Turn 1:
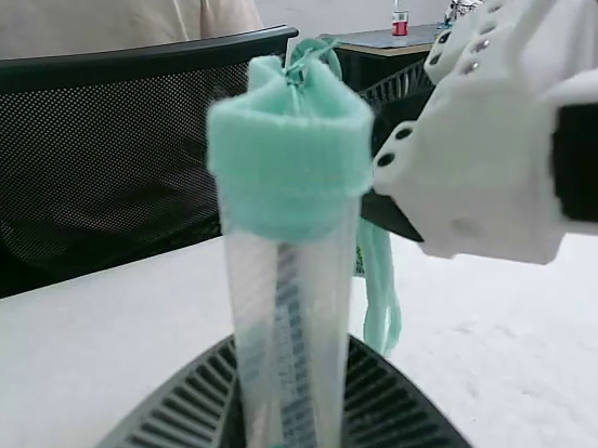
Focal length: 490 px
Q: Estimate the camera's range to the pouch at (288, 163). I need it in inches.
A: 3.0
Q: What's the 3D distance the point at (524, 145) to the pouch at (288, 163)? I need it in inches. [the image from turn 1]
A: 2.1
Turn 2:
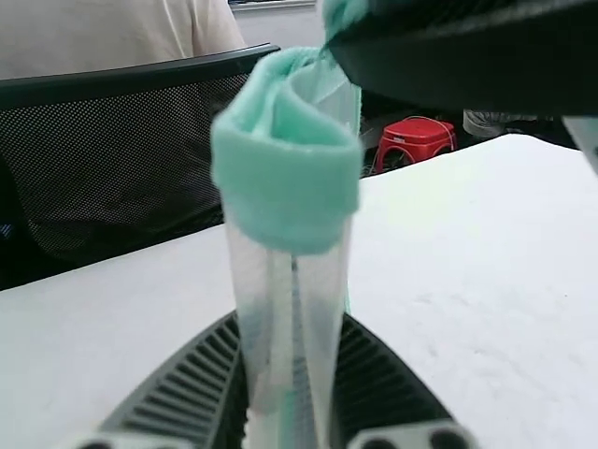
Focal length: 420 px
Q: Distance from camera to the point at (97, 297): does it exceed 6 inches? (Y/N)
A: Y
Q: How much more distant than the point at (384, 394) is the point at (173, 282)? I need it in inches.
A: 10.2
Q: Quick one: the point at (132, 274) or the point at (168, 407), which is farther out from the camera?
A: point at (132, 274)
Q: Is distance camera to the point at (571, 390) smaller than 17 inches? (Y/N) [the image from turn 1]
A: Y
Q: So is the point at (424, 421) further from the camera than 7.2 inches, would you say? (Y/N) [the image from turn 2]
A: N
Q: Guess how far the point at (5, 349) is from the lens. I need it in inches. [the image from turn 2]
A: 12.5
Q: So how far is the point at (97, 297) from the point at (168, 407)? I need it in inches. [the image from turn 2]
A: 11.8
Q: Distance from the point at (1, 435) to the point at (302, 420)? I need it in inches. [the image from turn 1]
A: 10.8
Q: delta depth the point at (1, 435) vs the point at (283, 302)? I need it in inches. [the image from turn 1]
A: 7.9
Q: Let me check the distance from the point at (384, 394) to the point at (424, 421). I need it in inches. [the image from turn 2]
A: 0.4
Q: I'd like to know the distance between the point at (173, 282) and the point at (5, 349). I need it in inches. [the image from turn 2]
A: 5.1
